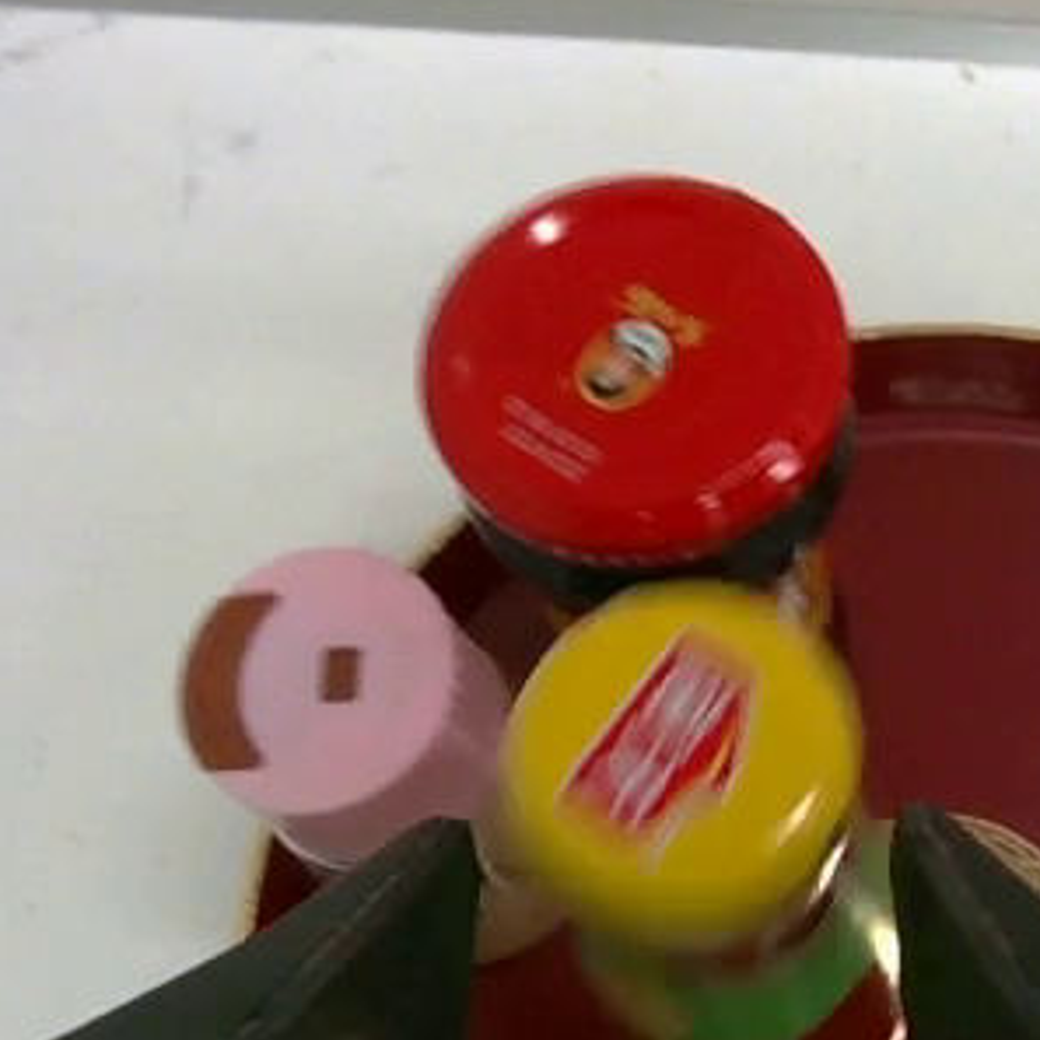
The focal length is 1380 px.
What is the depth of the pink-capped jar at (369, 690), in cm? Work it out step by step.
True size ≈ 4.3 cm
Opposite edges: (242, 803), (449, 620)
Apparent size = sqrt((449 - 242)^2 + (803 - 620)^2) = 276 px
Distance from the camera = focal length * true size / apparent size = 1380 * 4.3 / 276 = 21.5 cm
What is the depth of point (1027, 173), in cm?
38.1
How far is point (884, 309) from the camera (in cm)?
36.9
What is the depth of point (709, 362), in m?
0.20
